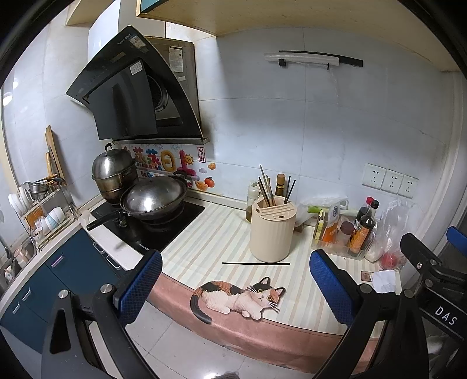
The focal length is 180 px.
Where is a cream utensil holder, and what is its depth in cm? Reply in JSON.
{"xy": [273, 230], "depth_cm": 52.0}
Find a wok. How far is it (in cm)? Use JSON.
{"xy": [154, 198], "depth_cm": 72.9}
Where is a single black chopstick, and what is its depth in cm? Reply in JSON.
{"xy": [256, 263], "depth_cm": 60.8}
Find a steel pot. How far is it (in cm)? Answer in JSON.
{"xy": [114, 172], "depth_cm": 80.6}
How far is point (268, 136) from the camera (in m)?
0.648
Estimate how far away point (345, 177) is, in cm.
58.6
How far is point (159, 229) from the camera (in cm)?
77.2
